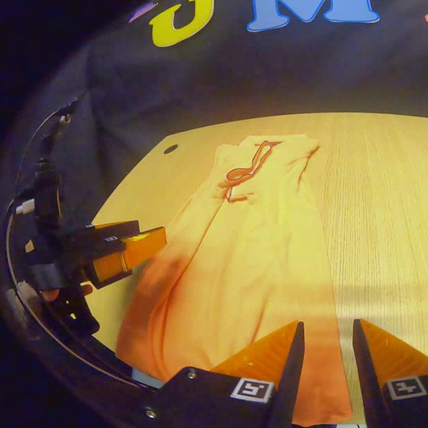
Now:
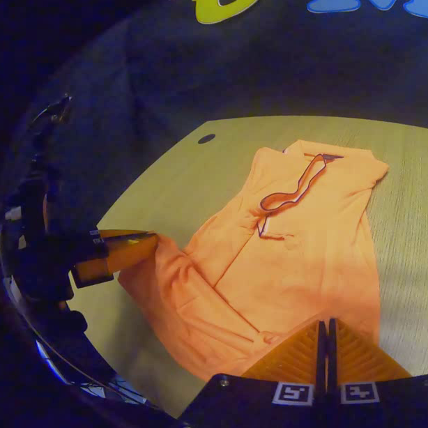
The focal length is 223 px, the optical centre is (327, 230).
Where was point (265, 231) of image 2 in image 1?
[232, 195]
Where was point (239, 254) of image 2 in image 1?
[215, 215]
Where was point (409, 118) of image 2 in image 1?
[336, 107]
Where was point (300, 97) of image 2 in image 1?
[244, 104]
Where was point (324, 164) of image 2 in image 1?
[270, 147]
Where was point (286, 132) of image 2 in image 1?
[238, 133]
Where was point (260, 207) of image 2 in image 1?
[226, 179]
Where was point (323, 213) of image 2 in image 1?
[272, 178]
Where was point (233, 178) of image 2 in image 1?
[200, 171]
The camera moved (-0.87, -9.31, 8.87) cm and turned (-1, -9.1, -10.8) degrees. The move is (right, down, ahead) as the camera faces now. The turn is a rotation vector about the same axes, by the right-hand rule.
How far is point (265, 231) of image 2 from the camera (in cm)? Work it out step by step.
Same point in image 1: (232, 195)
Lens distortion: too large to triangulate
Estimated depth ≈ 26.8 cm
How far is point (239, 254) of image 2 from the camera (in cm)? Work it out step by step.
Same point in image 1: (215, 215)
Lens distortion: too large to triangulate
Estimated depth ≈ 25.6 cm
